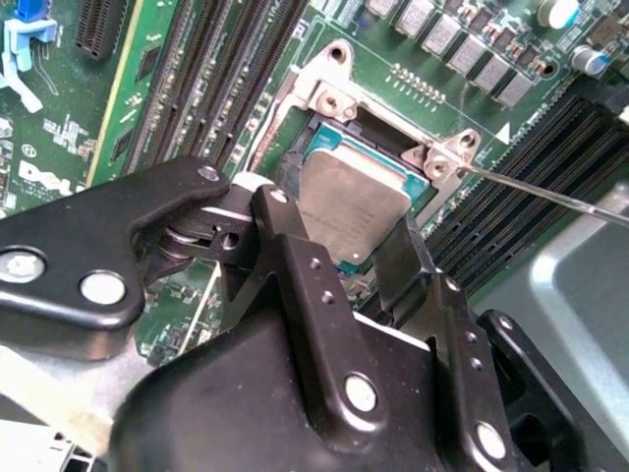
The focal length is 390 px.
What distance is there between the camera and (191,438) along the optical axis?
0.05 metres

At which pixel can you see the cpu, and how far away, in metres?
[344, 197], 0.143 metres

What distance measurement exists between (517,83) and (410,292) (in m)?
0.07

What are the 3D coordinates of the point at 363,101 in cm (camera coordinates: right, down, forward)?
(1.6, -4.3, 12.6)

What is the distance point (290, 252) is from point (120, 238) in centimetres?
3.3

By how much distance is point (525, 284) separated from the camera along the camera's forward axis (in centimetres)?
17.1

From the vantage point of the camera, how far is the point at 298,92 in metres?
0.13

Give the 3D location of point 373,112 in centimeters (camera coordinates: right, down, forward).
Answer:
(2.0, -3.9, 12.7)

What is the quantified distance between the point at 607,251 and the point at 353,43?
0.409ft

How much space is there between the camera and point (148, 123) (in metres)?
0.13

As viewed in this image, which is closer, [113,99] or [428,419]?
[428,419]

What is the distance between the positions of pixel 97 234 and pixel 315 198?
0.284 feet

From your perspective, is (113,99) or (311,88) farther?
(311,88)

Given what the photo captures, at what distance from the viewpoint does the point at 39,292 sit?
0.177 ft

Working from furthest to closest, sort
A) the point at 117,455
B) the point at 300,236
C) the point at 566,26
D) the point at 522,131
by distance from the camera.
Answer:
the point at 522,131
the point at 566,26
the point at 300,236
the point at 117,455

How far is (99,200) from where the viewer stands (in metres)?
0.07

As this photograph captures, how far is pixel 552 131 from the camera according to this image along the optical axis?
0.13 m

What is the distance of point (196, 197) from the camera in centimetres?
9.4
